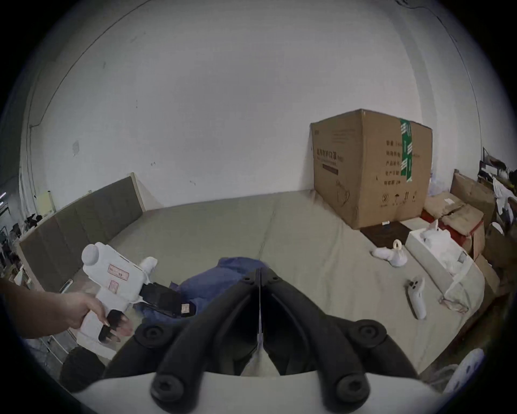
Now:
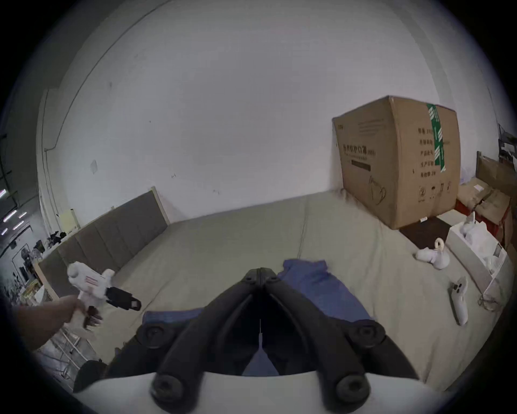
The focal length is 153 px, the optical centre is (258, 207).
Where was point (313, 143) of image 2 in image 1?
[289, 145]
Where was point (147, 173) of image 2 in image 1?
[128, 159]
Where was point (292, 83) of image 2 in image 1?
[278, 87]
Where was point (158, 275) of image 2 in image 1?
[133, 258]
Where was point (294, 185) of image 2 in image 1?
[267, 182]
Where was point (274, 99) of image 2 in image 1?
[258, 100]
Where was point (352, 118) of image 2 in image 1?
[328, 125]
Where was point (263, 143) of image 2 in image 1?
[242, 140]
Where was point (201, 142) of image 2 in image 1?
[183, 133]
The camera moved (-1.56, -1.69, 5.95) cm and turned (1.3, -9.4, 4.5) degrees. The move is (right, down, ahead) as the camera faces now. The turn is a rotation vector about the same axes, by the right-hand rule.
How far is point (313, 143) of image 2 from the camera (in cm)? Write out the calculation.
In image 1: (289, 145)
Lens distortion: too large to triangulate
Estimated depth ≈ 91.6 cm
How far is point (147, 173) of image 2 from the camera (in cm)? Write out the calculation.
In image 1: (128, 159)
Lens distortion: too large to triangulate
Estimated depth ≈ 114.5 cm
